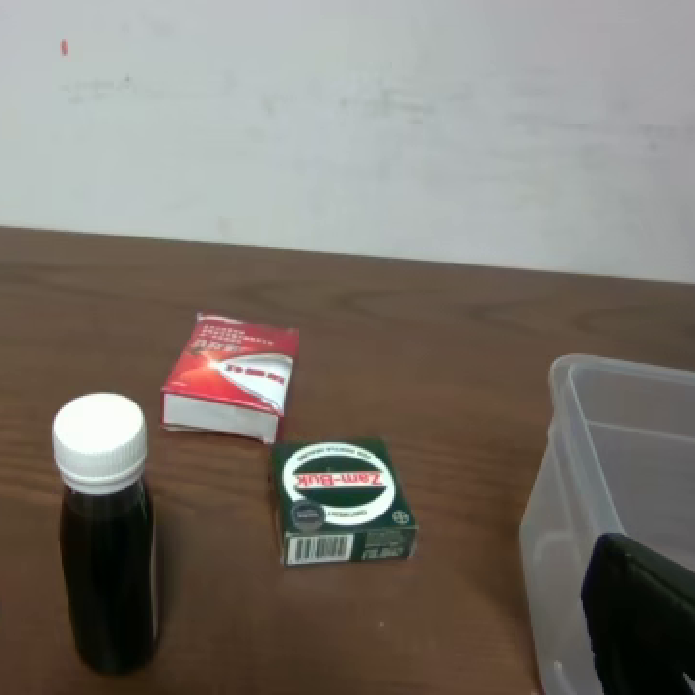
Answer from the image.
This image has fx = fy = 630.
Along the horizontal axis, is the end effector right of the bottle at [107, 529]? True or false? True.
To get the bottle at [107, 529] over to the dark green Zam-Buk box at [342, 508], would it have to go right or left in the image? Right.
